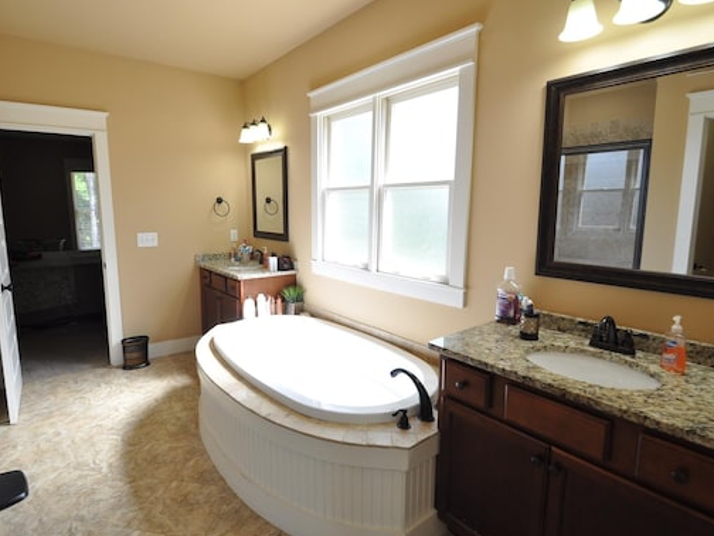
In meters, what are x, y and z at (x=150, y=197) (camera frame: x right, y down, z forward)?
(-1.94, -0.66, 3.69)

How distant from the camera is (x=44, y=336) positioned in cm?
437

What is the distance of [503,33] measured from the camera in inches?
78.0

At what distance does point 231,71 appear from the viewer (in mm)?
3826

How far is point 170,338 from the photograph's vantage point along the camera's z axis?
13.1 ft

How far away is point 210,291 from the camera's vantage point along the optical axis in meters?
3.88

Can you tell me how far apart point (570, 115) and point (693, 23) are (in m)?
0.44

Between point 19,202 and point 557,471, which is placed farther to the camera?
point 19,202

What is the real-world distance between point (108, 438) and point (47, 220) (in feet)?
12.4

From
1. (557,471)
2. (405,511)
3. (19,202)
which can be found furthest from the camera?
(19,202)

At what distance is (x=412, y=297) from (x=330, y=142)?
1429 millimetres

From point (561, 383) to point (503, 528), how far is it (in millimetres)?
657

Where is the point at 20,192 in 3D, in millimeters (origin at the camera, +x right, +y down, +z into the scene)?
(-4158, -936, 4733)

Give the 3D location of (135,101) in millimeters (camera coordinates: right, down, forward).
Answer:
(-1999, -1497, 3517)

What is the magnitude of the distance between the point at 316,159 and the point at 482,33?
4.97ft

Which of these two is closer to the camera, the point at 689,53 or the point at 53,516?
the point at 689,53

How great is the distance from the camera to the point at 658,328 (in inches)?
64.6

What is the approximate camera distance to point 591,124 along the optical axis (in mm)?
1744

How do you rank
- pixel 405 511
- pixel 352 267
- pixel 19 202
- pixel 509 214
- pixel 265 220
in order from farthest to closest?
pixel 19 202 → pixel 265 220 → pixel 352 267 → pixel 509 214 → pixel 405 511

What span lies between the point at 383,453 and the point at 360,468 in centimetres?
13

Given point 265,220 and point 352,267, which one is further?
point 265,220

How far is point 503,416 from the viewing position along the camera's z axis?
1.54 metres

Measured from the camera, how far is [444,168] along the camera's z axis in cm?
239
